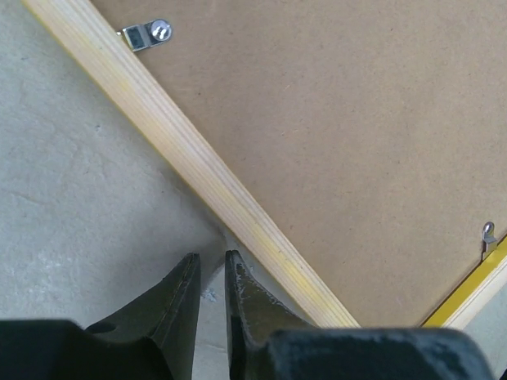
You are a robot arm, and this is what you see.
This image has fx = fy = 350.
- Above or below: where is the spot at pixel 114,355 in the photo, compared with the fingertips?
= below
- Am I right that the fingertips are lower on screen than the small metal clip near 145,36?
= yes
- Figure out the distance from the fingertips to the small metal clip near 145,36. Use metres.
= 0.089
